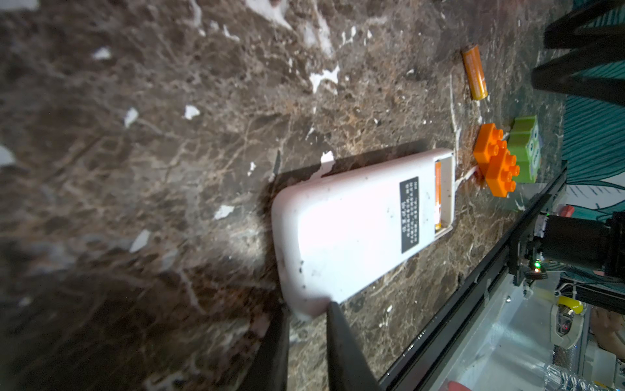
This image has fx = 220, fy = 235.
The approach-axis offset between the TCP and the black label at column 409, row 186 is 42mm.
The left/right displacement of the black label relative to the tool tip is 56mm right.
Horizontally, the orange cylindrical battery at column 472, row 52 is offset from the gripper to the right.
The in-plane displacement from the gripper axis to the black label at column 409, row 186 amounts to 56mm right and 37mm up.
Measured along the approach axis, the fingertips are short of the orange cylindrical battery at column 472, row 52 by 134mm.
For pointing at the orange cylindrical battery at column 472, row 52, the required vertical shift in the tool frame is up.
